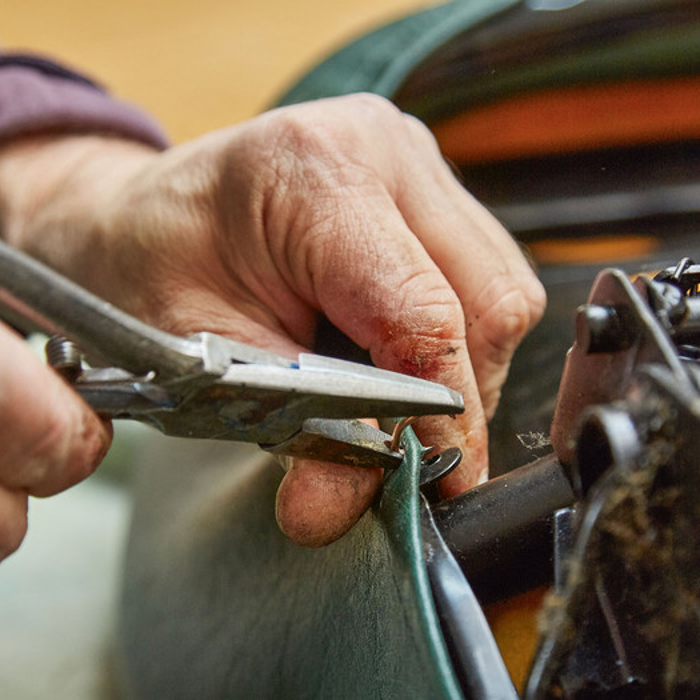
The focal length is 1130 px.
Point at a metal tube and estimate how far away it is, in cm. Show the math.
Pixel: (506, 528)
Opposite edges: (468, 582), (556, 458)
Apparent size = √((556 − 468)² + (582 − 458)²) = 152 px
Actual size ≈ 2.9 cm
Depth = focal length × actual size ÷ apparent size = 1130 × 2.9 ÷ 152 = 21.6 cm
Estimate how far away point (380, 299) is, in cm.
24.0
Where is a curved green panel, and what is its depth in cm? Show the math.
Pixel: (272, 588)
Opposite edges: (131, 551), (440, 634)
Apparent size = √((440 − 131)² + (634 − 551)²) = 320 px
Actual size ≈ 7.1 cm
Depth = focal length × actual size ÷ apparent size = 1130 × 7.1 ÷ 320 = 25.1 cm
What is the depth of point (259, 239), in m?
0.260
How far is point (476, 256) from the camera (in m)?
0.260
